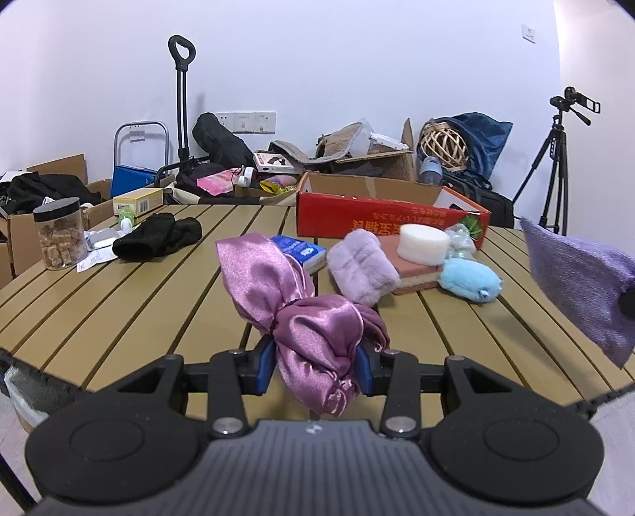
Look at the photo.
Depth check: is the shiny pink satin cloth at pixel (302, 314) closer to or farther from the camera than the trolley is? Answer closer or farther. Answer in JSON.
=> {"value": "closer"}
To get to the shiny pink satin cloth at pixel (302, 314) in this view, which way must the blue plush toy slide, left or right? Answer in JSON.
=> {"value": "left"}
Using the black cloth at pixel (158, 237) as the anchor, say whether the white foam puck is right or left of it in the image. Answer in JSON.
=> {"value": "right"}
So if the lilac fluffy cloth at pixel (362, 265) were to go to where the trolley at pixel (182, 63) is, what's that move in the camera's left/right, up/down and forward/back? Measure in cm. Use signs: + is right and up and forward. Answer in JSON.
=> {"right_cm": -49.6, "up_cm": 68.4, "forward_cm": 46.2}
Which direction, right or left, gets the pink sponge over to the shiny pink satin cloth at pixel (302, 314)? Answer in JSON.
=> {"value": "left"}
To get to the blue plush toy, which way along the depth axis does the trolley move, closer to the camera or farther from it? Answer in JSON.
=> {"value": "closer"}
